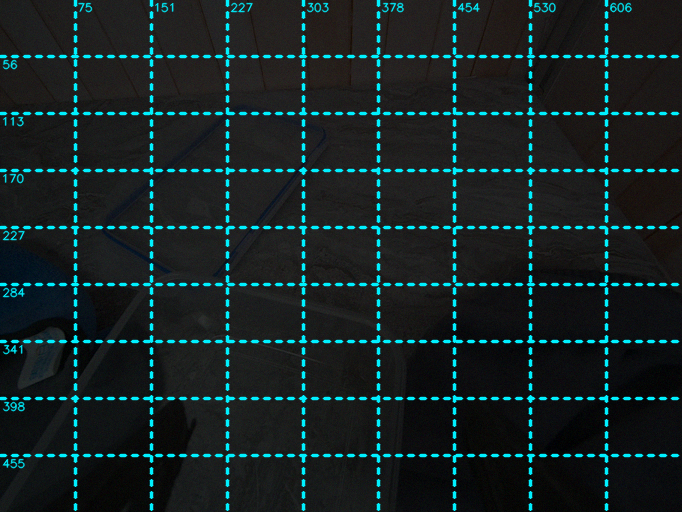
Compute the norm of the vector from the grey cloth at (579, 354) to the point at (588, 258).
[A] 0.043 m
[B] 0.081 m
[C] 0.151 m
[C]

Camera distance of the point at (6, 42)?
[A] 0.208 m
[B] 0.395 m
[B]

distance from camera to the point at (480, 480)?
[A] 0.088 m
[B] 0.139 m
[A]

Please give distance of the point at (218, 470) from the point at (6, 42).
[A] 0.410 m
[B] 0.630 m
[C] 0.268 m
[B]

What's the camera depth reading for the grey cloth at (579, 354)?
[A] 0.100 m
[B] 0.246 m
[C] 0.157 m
[C]

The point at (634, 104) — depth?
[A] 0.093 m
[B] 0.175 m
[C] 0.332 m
[C]

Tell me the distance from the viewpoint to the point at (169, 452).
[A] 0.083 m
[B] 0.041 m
[A]

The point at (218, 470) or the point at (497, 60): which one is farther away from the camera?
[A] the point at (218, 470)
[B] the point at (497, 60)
[B]

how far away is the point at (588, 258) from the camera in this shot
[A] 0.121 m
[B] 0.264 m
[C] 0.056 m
[B]

